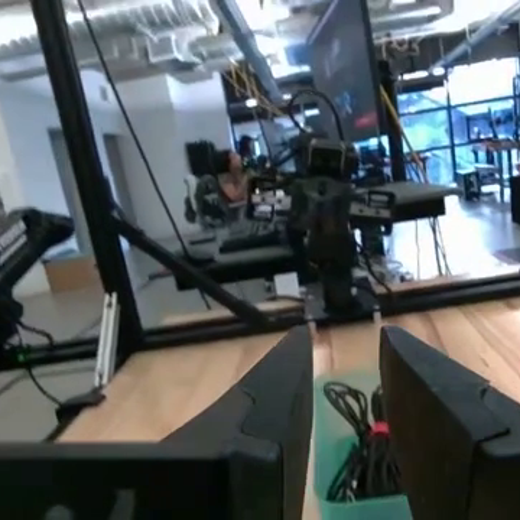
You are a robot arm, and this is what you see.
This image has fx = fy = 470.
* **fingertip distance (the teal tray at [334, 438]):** 11.9 inches
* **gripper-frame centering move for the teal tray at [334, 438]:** right by 0.4 inches / down by 8.5 inches
